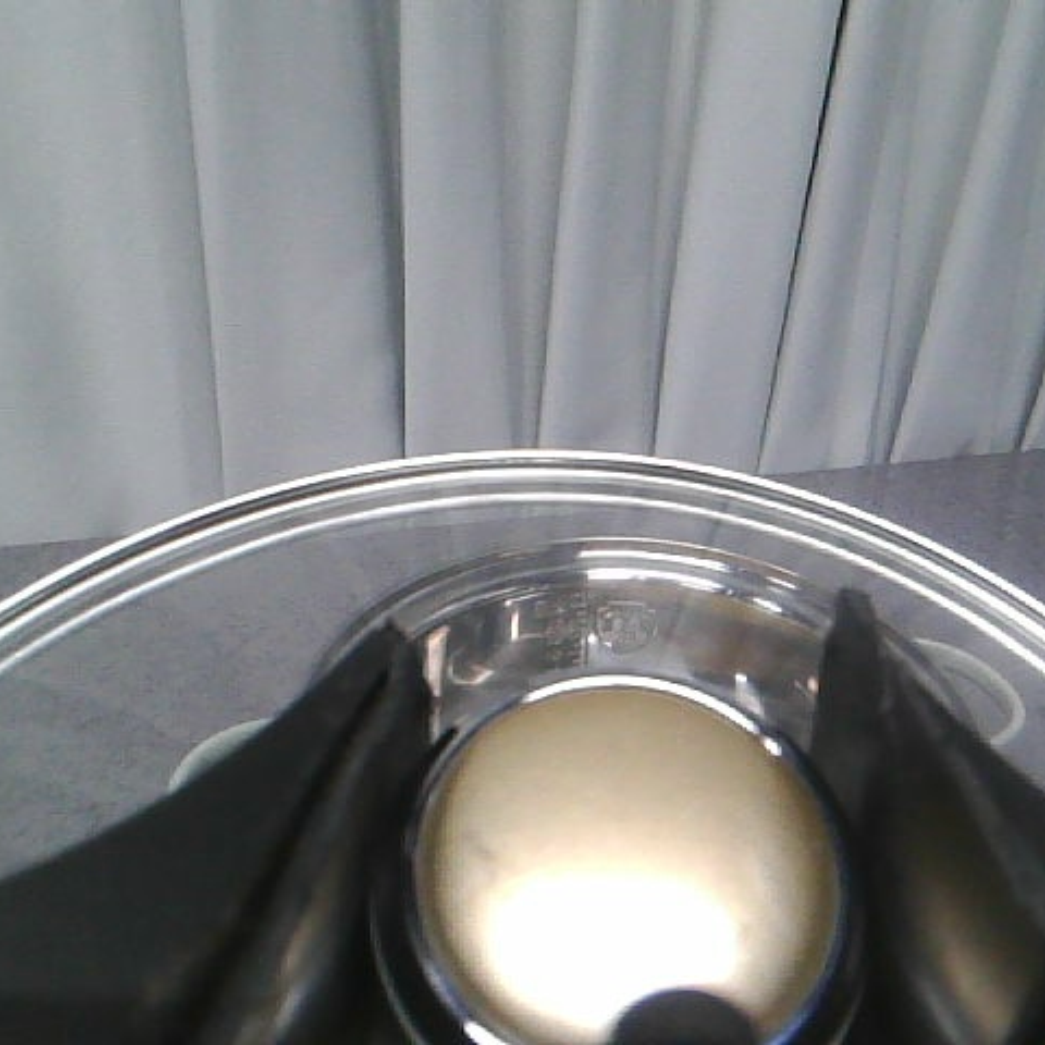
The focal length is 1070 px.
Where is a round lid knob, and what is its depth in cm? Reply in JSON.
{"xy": [625, 847], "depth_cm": 9.5}
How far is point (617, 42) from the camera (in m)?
0.672
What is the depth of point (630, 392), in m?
0.799
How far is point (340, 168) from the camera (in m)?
0.640
